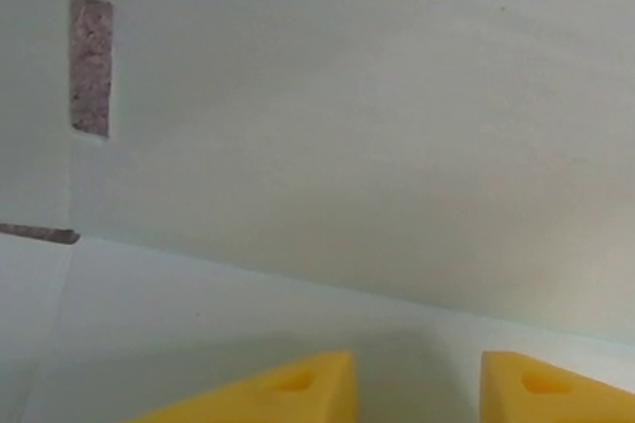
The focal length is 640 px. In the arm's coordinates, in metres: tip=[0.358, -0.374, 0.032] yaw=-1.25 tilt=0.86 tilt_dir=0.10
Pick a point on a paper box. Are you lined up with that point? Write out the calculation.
Paper box: at (530, 2)
Spot straight below the gripper: (406, 389)
Error right in the picture ≈ 0.007 m
Error up in the picture ≈ 0.045 m
Picture right, in the arm's axes = (cos(yaw), sin(yaw)) = (cos(-1.25), sin(-1.25)) = (0.315, -0.949)
Picture up, in the arm's axes = (-sin(yaw), cos(yaw)) = (0.949, 0.315)
Move = error right × picture right + error up × picture up = 0.007 × (0.315, -0.949) + 0.045 × (0.949, 0.315) = (0.045, 0.008) m
Target = tip + move = (0.358, -0.374) + (0.045, 0.008) = (0.403, -0.366) m
Distance to move = √(0.045² + 0.008²) = 0.046 m
Lined up (within 0.02 m)? 0.046 ≥ 0.02, so no
